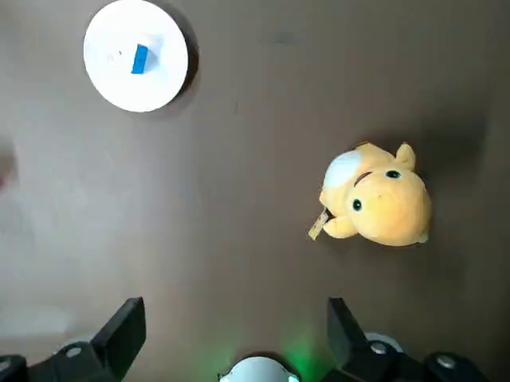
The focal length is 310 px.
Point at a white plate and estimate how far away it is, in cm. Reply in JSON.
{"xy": [124, 24], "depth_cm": 53.2}
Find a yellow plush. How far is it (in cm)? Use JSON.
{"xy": [376, 199], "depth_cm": 38.8}
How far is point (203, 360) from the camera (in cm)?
72.4
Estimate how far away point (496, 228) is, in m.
0.622
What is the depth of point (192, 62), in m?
0.555
